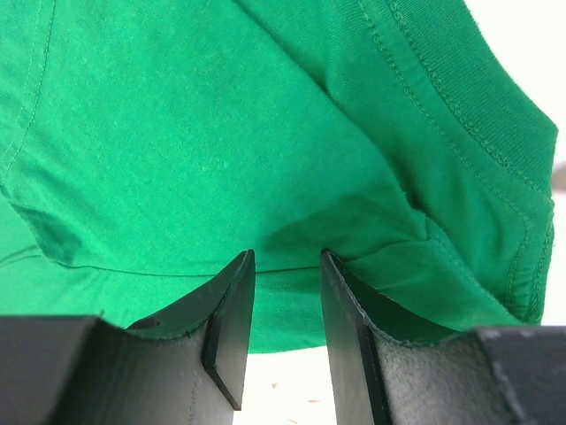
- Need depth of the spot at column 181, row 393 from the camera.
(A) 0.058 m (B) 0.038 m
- (A)
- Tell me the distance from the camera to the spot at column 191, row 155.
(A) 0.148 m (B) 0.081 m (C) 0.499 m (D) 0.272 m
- (A)
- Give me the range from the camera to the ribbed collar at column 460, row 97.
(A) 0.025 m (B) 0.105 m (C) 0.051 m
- (B)
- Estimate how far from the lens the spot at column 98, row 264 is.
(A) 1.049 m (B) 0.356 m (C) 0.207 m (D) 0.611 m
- (C)
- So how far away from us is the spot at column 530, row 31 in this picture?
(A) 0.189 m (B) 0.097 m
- (B)
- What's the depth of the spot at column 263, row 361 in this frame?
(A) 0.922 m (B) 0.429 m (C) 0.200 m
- (C)
